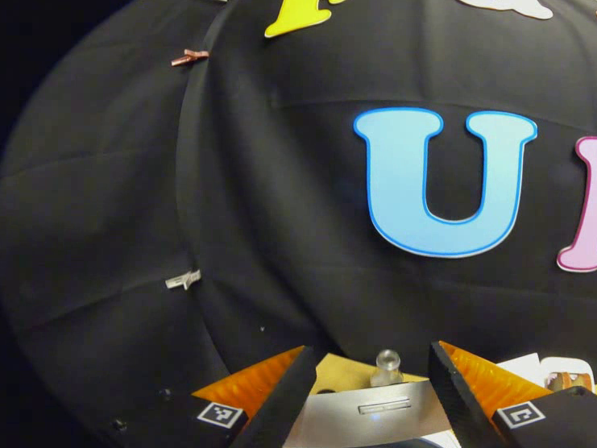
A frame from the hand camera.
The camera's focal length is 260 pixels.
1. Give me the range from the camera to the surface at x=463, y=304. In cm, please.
about 40.7 centimeters
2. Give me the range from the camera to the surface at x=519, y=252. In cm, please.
about 33.4 centimeters
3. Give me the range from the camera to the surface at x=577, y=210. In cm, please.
about 24.9 centimeters
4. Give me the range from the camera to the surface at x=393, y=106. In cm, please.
about 41.6 centimeters
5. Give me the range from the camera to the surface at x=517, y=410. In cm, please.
about 4.1 centimeters
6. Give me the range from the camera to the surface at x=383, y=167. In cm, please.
about 45.6 centimeters
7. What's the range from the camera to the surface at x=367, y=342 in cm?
about 53.0 centimeters
